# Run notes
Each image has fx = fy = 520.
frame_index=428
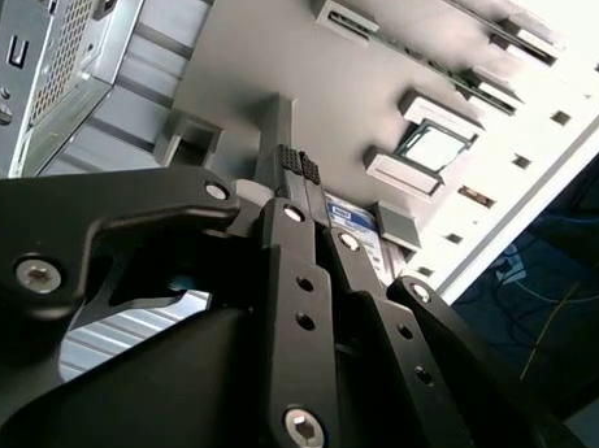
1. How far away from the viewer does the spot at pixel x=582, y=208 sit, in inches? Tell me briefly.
It's 52.8 inches away.
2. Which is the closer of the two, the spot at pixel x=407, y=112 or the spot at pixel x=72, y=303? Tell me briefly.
the spot at pixel x=72, y=303
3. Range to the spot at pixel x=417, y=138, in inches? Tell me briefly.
Its depth is about 14.4 inches.
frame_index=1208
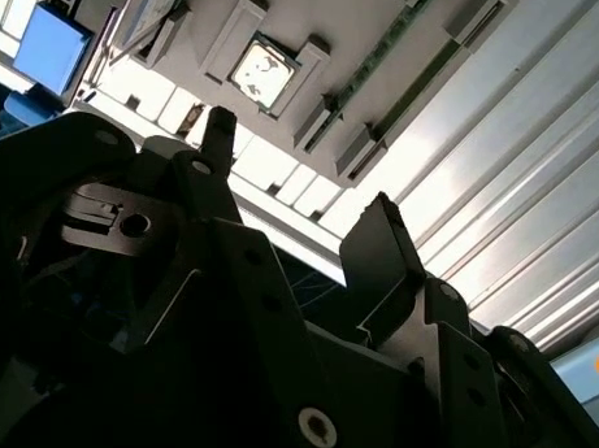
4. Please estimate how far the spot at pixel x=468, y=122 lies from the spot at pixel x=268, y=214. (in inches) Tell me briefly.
About 6.2 inches apart.
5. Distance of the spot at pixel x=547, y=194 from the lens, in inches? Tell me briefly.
It's roughly 15.2 inches from the lens.
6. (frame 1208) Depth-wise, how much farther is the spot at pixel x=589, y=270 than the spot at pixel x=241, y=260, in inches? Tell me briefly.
By about 13.3 inches.
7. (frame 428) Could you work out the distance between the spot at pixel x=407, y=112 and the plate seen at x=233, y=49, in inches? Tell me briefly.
I'd say 4.9 inches.
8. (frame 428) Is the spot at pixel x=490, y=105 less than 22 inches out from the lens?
yes
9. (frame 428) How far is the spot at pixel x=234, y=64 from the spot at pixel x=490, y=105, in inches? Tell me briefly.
It comes to 6.7 inches.
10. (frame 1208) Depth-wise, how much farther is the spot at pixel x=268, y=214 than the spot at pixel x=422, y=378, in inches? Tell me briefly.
By about 12.0 inches.
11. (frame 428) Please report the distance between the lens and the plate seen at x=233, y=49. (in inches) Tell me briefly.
Depth: 13.2 inches.
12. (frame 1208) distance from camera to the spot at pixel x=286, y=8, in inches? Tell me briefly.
The spot at pixel x=286, y=8 sits about 12.2 inches away.
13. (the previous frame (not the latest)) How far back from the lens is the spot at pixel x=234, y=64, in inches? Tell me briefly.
It's about 13.5 inches away.
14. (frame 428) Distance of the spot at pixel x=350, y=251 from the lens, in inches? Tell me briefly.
Approximately 5.1 inches.
